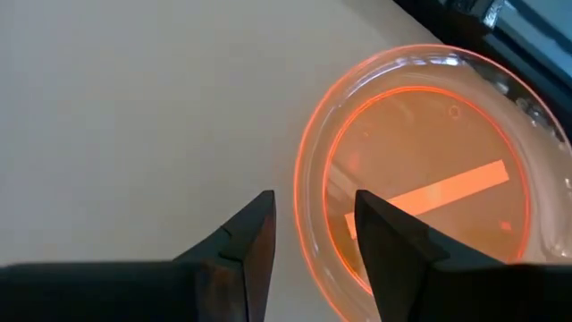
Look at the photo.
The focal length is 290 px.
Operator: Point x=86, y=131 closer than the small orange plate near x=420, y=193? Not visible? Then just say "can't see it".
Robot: Yep.
